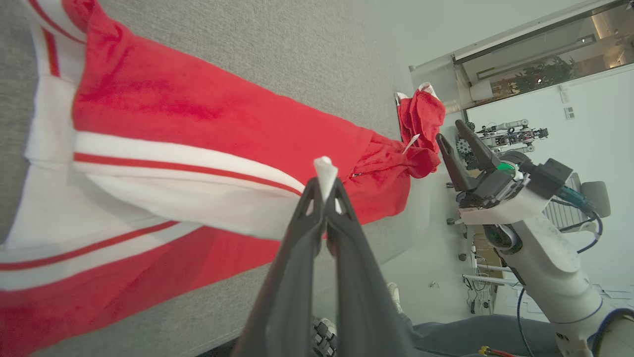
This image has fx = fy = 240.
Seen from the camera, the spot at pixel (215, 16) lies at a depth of 179 mm.
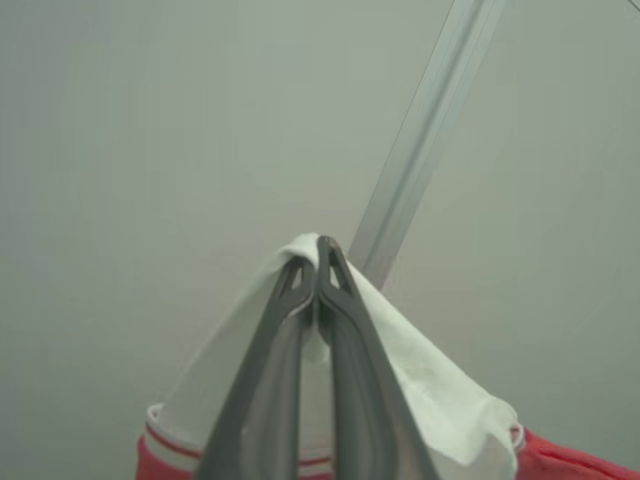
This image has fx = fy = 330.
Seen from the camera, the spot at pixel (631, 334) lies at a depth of 513 mm.
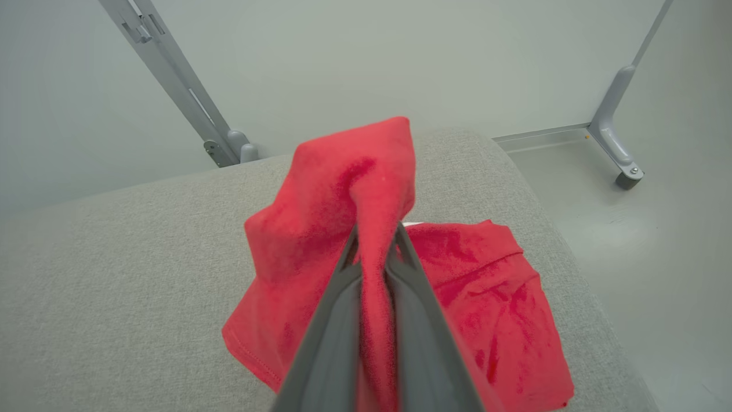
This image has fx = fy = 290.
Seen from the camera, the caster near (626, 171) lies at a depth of 721 mm.
